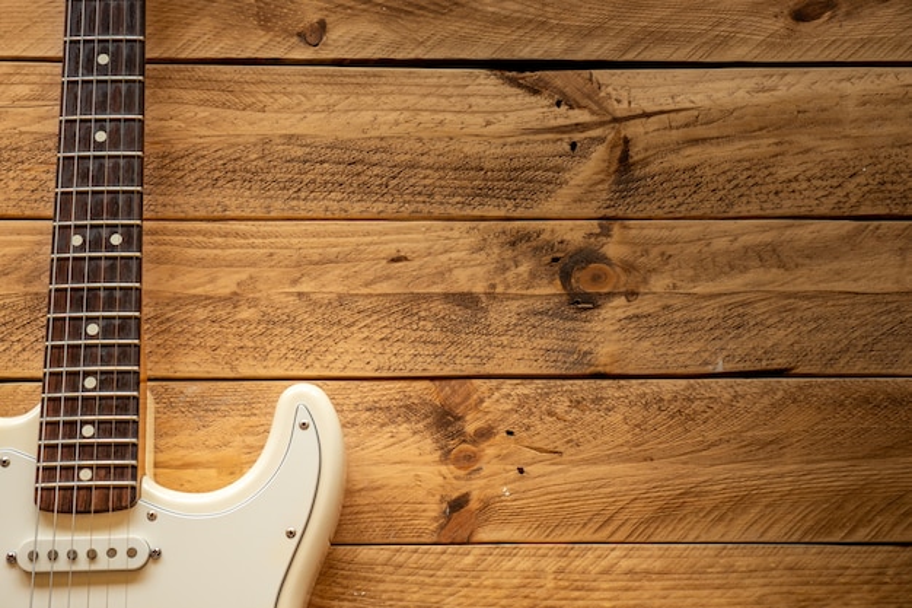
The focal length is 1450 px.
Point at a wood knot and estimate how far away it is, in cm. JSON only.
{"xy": [595, 279], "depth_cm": 89.9}
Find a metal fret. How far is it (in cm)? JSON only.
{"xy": [86, 483], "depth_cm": 79.4}
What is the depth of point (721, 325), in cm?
89.7
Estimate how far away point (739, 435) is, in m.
0.890
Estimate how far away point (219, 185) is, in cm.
89.2
